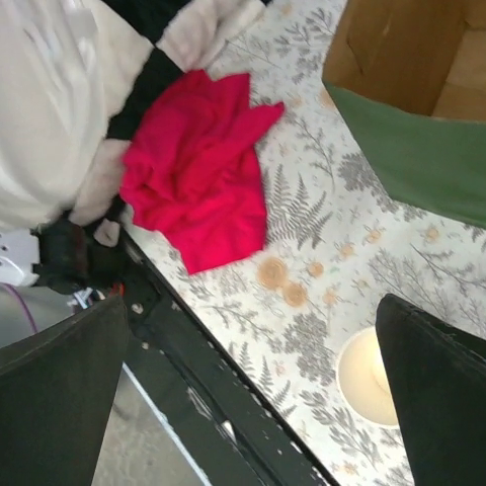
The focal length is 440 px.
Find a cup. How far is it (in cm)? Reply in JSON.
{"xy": [360, 372], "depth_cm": 39.5}
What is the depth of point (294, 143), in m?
0.56
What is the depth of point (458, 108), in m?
0.47
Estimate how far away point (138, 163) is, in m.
0.57
